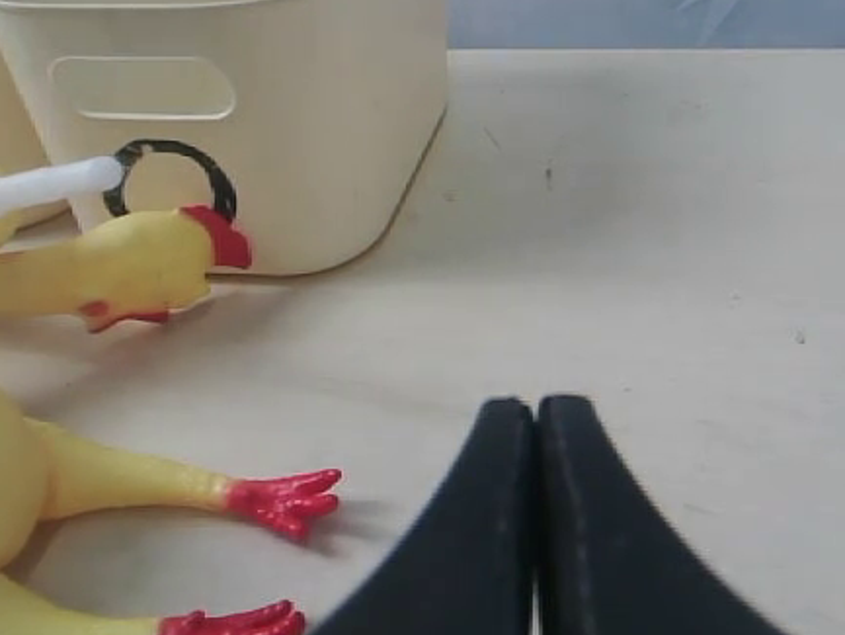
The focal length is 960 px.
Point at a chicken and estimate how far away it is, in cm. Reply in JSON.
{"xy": [141, 264], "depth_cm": 40.8}
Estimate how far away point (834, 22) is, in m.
0.772
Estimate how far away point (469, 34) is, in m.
0.845
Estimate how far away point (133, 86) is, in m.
0.414
